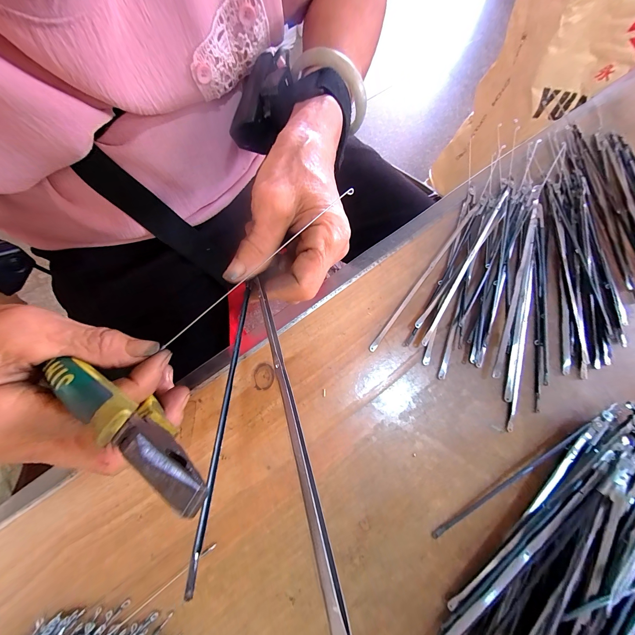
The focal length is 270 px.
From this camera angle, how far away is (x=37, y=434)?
11.9cm

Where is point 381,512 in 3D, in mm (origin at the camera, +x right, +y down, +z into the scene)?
(46, 139, 190)

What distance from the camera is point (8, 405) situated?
11.6 cm

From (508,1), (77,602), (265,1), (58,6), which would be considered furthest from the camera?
(508,1)

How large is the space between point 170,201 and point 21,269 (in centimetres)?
12.4

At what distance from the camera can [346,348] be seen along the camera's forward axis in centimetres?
22.4

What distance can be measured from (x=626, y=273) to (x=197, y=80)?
405mm

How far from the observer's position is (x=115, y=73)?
0.17 metres

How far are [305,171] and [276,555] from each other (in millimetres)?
254

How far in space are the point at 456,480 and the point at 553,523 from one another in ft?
0.19

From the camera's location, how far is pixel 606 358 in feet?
0.73

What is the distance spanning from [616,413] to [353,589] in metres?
0.23

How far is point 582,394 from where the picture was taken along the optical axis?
0.22 metres

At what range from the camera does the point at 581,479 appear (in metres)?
0.18

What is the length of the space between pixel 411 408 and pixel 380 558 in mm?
102

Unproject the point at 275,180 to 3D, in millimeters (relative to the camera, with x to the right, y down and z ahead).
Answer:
(-26, -84, 163)

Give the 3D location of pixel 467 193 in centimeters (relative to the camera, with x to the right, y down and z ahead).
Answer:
(14.8, -12.3, 26.3)

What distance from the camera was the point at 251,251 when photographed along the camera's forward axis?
17.1 cm

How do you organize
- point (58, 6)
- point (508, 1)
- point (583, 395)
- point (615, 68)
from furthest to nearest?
1. point (508, 1)
2. point (615, 68)
3. point (583, 395)
4. point (58, 6)

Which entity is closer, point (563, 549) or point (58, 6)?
point (58, 6)

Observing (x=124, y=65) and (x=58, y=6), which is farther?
(x=124, y=65)

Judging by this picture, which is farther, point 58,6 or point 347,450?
point 347,450

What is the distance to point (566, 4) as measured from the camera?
440mm
